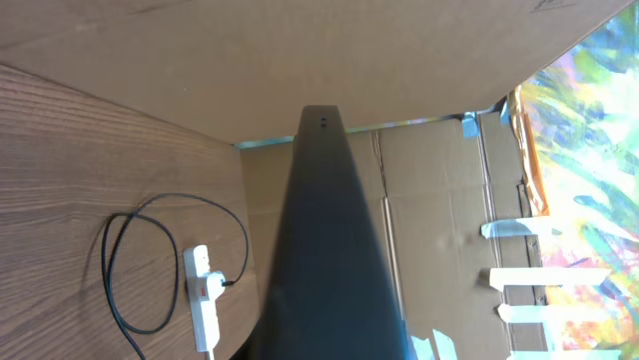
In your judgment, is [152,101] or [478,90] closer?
[152,101]

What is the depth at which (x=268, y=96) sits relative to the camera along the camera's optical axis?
60.2 cm

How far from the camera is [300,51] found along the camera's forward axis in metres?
0.443

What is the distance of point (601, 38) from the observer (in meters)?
0.937

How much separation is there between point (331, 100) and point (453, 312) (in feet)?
2.371

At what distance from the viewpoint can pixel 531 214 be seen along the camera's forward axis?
3.095ft

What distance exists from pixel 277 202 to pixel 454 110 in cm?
60.6

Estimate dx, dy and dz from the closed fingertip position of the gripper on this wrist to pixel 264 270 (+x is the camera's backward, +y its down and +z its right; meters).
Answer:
(-0.949, 0.256, -0.180)

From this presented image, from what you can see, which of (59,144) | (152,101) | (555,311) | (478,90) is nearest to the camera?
(59,144)

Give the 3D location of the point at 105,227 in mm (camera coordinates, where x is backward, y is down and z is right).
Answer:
(-453, 66, -303)

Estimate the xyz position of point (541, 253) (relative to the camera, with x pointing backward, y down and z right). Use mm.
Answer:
(-933, 212, 643)

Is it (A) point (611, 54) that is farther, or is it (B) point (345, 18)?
(A) point (611, 54)

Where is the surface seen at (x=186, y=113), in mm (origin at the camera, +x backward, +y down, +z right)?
(-618, -128, -256)

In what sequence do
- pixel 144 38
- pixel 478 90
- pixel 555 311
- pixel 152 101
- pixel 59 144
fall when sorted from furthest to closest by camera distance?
1. pixel 555 311
2. pixel 478 90
3. pixel 152 101
4. pixel 59 144
5. pixel 144 38

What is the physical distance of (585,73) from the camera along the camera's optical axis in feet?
3.086

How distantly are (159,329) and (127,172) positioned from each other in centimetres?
26.5

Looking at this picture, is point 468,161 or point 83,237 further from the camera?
point 468,161

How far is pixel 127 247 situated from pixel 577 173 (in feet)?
3.734

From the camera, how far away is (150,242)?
0.546 metres

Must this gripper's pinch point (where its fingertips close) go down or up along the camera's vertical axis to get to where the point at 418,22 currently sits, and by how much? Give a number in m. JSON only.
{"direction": "up", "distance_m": 0.235}

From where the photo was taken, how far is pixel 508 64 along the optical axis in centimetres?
61.1

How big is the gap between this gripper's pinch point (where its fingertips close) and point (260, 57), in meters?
0.408

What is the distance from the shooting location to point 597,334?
90.5 centimetres

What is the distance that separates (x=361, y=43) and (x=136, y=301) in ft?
1.665

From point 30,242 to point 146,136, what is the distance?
26.9 cm

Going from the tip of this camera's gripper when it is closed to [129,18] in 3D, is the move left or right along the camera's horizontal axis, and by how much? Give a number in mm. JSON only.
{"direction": "left", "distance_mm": 185}

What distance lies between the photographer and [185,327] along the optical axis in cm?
61.1
